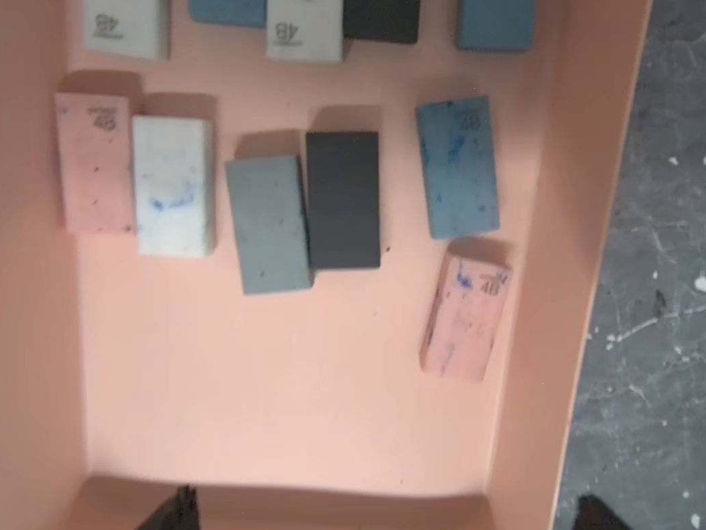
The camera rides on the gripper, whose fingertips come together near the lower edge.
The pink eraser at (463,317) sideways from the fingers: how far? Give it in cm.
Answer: The off-center distance of the pink eraser at (463,317) from the gripper centerline is 2.6 cm to the right.
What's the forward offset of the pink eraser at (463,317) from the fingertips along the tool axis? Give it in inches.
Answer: For the fingertips to be even with the pink eraser at (463,317), the arm must advance 3.2 in.
